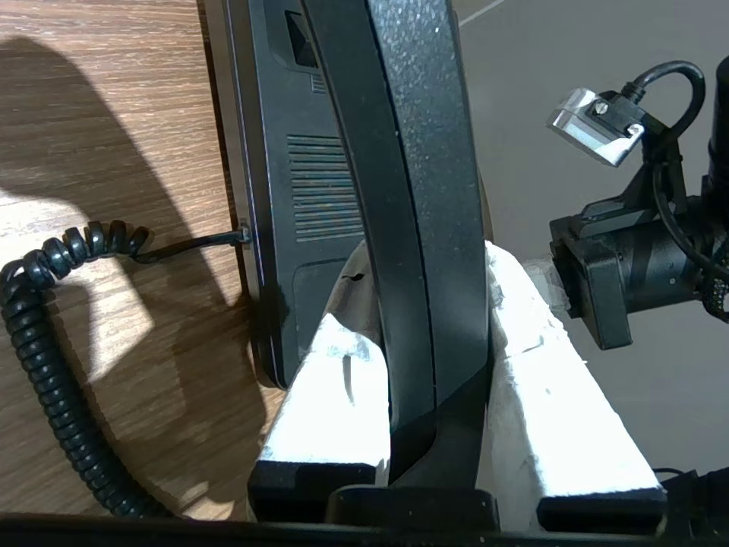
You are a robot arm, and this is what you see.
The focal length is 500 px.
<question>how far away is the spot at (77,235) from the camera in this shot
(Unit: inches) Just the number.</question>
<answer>8.6</answer>
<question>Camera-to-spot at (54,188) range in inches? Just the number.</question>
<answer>8.9</answer>
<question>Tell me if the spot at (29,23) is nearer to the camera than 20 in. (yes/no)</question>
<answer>yes</answer>
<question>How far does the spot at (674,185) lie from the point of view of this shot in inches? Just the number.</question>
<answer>10.6</answer>
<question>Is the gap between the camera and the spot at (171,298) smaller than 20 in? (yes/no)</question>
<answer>yes</answer>
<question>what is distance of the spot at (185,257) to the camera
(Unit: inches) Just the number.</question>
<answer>10.5</answer>
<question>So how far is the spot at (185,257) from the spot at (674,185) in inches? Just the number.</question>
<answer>10.7</answer>
